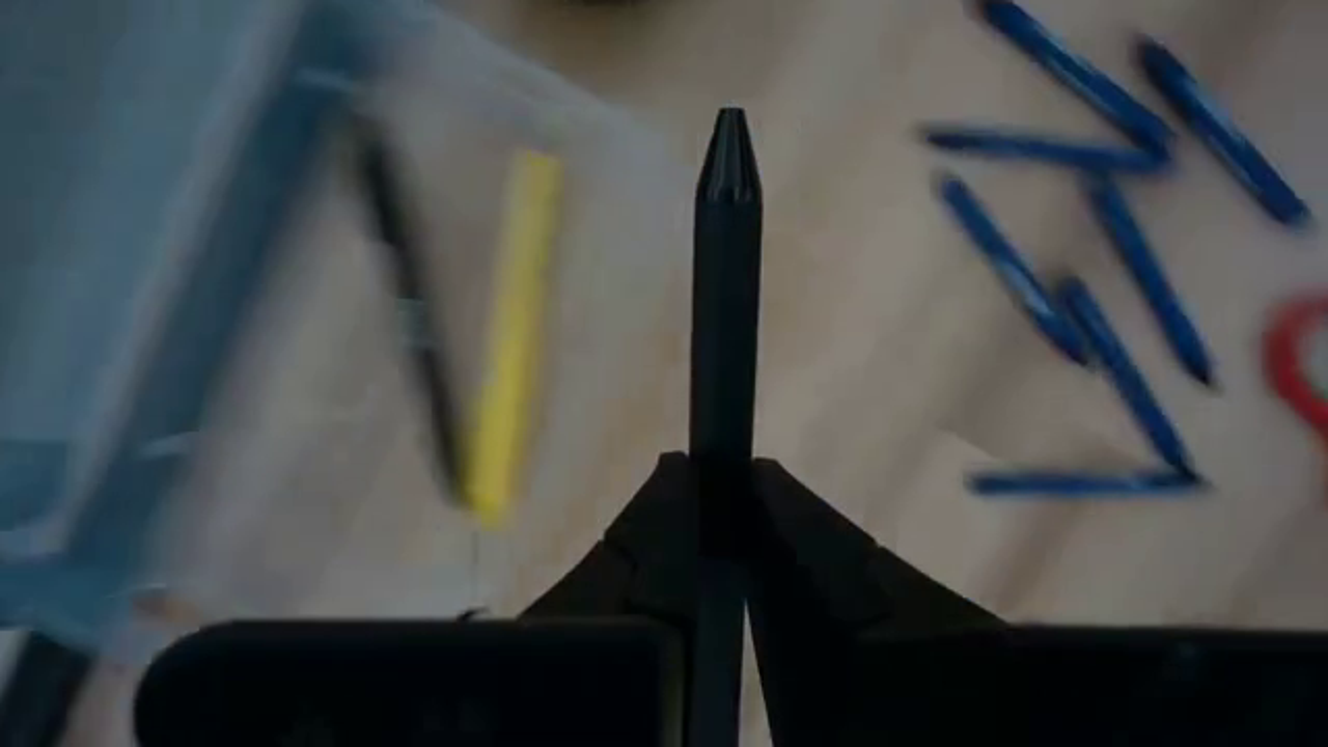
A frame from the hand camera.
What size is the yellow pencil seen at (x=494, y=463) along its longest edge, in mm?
approximately 138 mm
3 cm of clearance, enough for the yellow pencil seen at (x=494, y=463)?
yes
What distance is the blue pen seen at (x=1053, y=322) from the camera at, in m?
approximately 0.243 m
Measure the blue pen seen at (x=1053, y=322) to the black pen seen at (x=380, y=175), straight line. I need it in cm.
approximately 24.8 cm
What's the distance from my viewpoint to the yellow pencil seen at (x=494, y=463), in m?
approximately 0.246 m
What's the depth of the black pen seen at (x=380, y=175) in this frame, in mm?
approximately 238 mm
